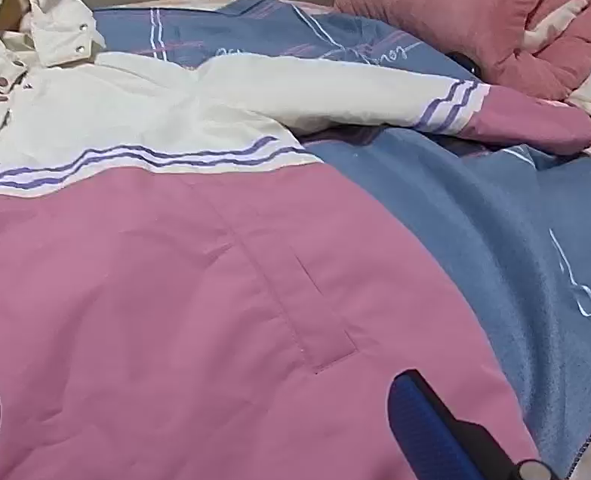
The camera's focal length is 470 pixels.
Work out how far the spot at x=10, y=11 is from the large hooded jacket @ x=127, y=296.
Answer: 22.4 in.
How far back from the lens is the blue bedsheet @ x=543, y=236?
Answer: 10.5 in.
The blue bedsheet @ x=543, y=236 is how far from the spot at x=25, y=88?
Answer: 20.1 in.
